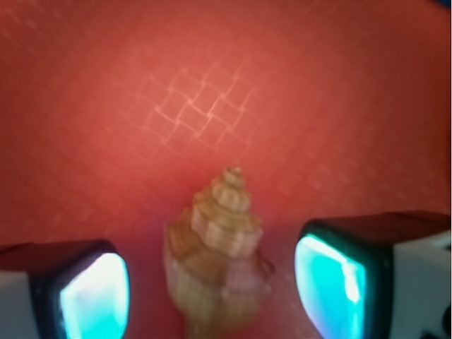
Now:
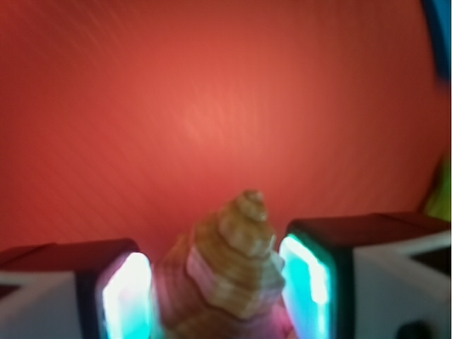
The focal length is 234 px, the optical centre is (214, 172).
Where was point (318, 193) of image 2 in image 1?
[330, 124]
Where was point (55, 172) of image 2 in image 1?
out of view
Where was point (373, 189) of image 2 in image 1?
[396, 113]
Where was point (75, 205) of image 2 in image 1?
[11, 189]
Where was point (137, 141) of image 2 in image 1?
[81, 88]
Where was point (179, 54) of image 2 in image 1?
out of view
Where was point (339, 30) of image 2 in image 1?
out of view
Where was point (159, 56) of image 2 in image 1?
out of view
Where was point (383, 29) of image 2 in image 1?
out of view
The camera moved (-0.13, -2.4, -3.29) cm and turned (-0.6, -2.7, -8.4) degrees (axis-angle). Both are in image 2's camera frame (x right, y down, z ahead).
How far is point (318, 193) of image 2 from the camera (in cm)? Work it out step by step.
Same point in image 1: (330, 124)
Lens distortion: small
With the camera's turn undone = (330, 124) rotated by (0.6, 2.7, 8.4) degrees = (350, 139)
Shift in y = 139 - 193 = -54 px
Pixels from centre = 139 - 172 = -33 px
Depth = (focal length · move down - pixels from centre · move ahead) / shift = (234 · (-2.4) - (-33) · (-3.29)) / (-54) = (-561.6 - 108.57) / (-54) = -670.17 / (-54) = 12.4 cm
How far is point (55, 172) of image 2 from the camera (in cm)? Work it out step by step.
Same point in image 1: out of view, so can't triangulate
Depth ≈ 12.3 cm
